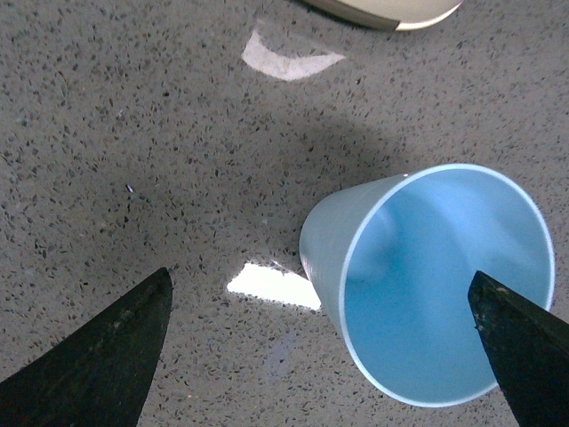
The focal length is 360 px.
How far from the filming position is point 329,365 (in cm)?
19.3

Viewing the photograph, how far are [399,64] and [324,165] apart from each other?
2.74 inches

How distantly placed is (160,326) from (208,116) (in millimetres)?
107

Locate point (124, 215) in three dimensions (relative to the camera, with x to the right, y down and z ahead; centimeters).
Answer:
(-7.4, -0.1, 16.2)

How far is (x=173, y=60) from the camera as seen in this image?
0.532 ft

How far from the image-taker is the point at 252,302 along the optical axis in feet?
0.591

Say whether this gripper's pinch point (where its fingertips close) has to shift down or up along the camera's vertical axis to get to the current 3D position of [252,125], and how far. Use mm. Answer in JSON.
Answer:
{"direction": "up", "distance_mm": 64}

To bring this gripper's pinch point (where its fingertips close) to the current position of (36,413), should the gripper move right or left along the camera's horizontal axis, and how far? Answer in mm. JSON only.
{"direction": "left", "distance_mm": 49}

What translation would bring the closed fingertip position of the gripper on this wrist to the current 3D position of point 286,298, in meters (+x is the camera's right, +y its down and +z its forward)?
(-0.009, 0.023, 0.082)

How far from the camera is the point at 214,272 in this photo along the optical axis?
0.572ft

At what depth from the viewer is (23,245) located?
0.505 ft

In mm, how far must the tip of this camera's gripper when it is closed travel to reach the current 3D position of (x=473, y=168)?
57

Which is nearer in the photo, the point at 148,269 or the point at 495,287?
the point at 495,287

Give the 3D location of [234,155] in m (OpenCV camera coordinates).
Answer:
(-0.024, -0.031, 0.172)

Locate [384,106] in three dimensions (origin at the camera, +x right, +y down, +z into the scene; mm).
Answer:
(54, -60, 189)

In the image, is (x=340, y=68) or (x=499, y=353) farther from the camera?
(x=340, y=68)

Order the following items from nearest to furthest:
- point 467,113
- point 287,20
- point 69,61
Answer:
point 69,61 < point 287,20 < point 467,113

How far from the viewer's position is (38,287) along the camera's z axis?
157 millimetres

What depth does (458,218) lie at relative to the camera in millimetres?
144

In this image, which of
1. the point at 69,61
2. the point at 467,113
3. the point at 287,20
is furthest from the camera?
the point at 467,113

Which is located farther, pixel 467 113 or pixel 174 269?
pixel 467 113

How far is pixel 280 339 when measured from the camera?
0.608ft

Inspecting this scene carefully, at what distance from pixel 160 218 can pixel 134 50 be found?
3.01 inches

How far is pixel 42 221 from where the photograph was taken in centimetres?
15.5

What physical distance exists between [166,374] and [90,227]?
0.080 metres
